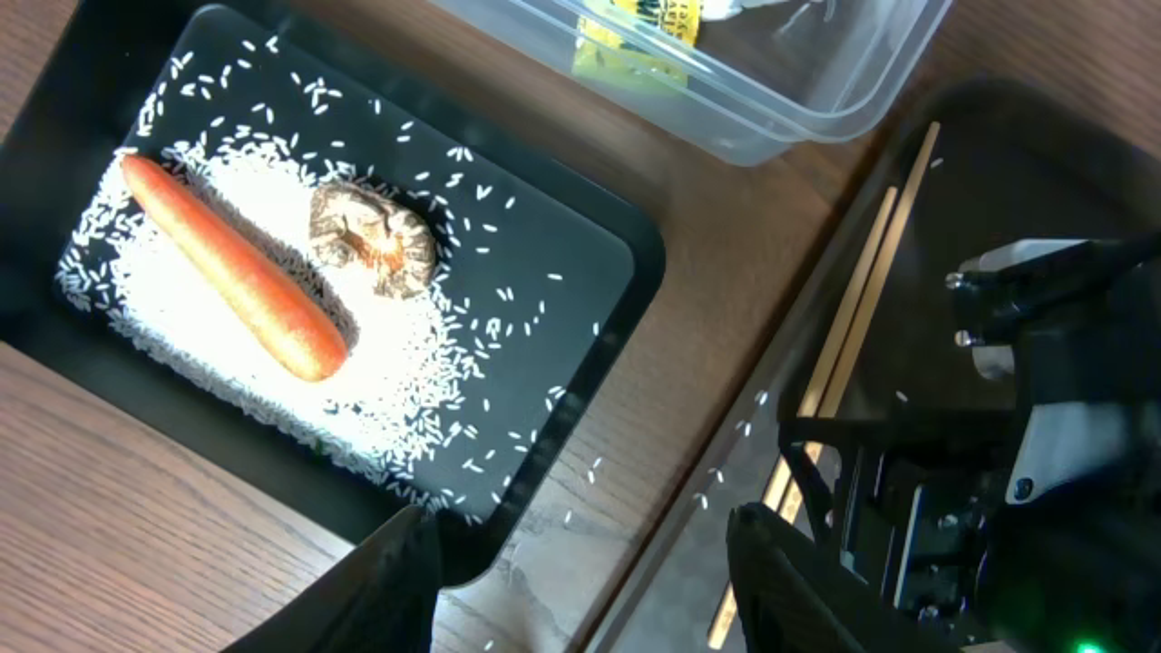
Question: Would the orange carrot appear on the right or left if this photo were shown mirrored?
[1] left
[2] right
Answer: 2

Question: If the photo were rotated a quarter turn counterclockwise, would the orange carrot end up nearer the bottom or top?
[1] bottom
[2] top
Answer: 1

